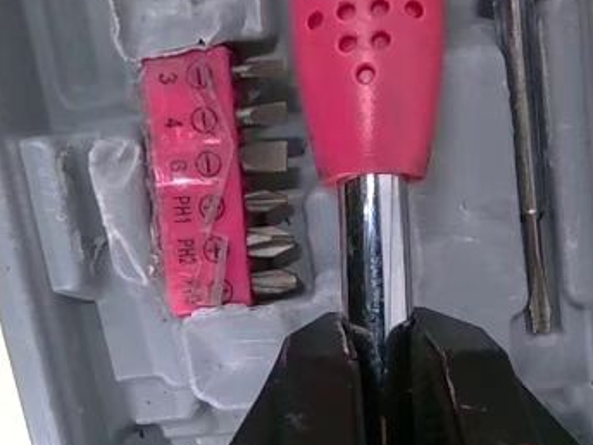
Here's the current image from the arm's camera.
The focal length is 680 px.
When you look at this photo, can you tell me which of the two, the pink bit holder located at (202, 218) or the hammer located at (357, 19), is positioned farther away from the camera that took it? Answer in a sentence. Between the hammer located at (357, 19) and the pink bit holder located at (202, 218), the one that lies farther from the camera is the pink bit holder.
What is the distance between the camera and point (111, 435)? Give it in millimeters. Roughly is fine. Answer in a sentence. The z-distance from the camera to point (111, 435) is 141 millimeters.
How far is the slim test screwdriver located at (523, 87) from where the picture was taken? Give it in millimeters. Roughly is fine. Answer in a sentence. The distance from the camera to the slim test screwdriver located at (523, 87) is 118 millimeters.
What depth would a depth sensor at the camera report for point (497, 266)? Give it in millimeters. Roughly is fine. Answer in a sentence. The scene depth at point (497, 266) is 121 millimeters.
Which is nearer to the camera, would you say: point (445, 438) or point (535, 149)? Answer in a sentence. Of point (445, 438) and point (535, 149), the one in front from the camera's view is point (445, 438).
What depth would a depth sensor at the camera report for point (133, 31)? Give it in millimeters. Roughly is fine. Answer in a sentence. The distance from the camera to point (133, 31) is 123 millimeters.
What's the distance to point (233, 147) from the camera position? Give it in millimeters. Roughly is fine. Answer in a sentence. From the viewpoint of this photo, point (233, 147) is 123 millimeters away.
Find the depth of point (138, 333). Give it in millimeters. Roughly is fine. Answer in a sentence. From the viewpoint of this photo, point (138, 333) is 136 millimeters away.
